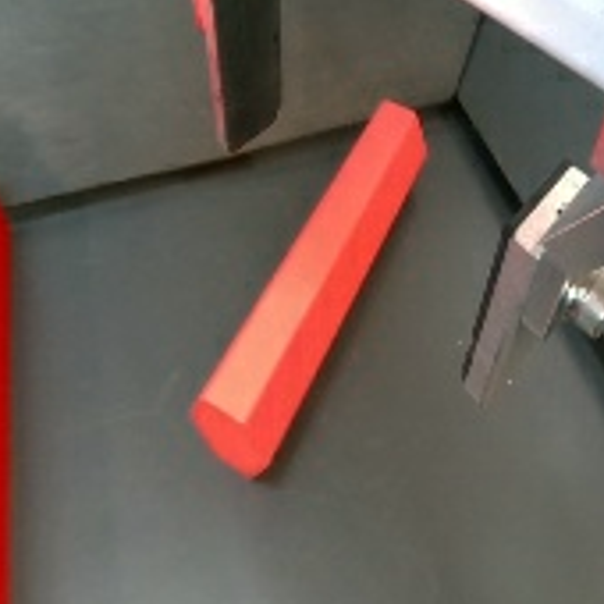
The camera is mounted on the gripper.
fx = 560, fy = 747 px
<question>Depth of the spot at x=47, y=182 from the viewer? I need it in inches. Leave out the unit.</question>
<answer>10.5</answer>
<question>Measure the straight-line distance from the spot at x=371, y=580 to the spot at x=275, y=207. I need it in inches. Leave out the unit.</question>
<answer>5.7</answer>
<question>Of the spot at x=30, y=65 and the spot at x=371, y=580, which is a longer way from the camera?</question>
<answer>spot at x=30, y=65</answer>
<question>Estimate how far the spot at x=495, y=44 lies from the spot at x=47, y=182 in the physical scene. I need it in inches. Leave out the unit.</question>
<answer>9.2</answer>
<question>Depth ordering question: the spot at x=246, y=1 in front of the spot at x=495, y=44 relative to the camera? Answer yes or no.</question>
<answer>Yes.</answer>
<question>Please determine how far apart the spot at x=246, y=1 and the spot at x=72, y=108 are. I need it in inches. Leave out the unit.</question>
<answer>5.9</answer>
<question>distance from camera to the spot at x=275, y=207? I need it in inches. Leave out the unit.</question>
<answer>10.9</answer>
